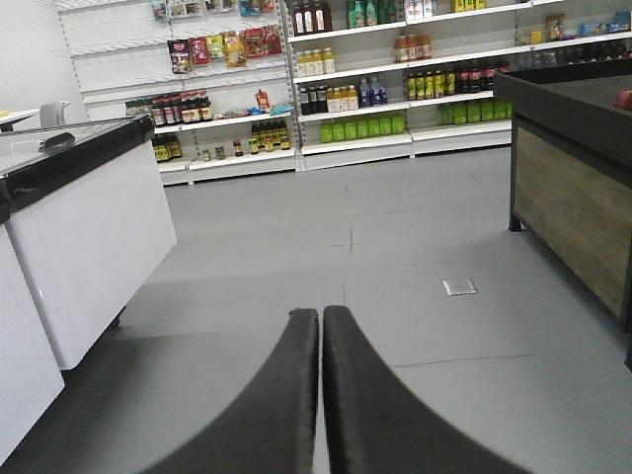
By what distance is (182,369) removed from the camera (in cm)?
172.6

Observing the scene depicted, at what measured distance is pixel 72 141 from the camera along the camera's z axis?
1.43 metres

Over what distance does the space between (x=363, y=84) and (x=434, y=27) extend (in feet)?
2.41

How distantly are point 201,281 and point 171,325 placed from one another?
1.189 ft

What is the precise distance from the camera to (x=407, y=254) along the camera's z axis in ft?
7.66

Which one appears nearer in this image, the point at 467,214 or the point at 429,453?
the point at 429,453

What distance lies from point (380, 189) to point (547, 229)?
1451 mm

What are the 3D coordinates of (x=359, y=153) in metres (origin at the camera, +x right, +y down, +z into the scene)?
(0.372, -0.549, 3.946)

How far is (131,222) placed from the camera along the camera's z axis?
1624mm

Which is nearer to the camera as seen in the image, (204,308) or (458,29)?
(204,308)

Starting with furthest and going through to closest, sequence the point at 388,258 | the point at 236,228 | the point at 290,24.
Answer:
the point at 290,24, the point at 236,228, the point at 388,258

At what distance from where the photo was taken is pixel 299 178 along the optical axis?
382.4 centimetres

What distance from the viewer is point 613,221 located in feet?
4.66

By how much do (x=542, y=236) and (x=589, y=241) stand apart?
1.366 feet

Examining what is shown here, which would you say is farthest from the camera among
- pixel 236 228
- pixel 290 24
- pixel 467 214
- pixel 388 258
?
pixel 290 24

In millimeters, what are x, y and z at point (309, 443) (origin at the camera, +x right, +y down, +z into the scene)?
(-1, 29, 64)

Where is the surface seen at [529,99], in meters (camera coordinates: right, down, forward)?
(0.778, -0.441, 1.772)

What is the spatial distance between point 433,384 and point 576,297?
72.3cm

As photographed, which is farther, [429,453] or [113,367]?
[113,367]

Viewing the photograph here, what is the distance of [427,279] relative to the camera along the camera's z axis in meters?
2.08

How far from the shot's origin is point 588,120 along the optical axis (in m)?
1.35

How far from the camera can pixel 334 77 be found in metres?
3.83

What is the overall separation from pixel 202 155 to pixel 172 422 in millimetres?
2958
